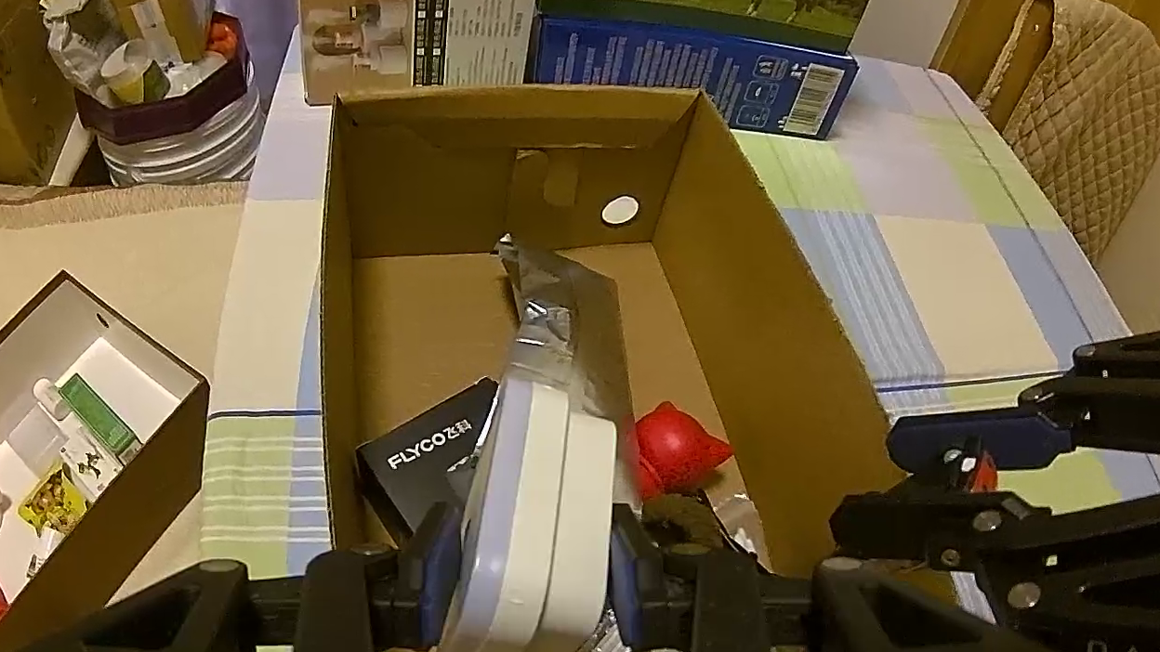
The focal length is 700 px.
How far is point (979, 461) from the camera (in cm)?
15.8
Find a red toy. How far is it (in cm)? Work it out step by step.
Location: (679, 451)
Endpoints: (641, 418), (697, 485)
Apparent size = √((697 - 641)² + (485 - 418)²) = 87 px
Actual size ≈ 4.4 cm
Depth = focal length × actual size / apparent size = 700 × 4.4 / 87 = 35.4 cm
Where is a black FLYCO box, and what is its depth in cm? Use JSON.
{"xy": [401, 468], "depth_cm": 30.3}
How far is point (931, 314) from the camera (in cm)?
47.5
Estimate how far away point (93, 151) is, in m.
0.97
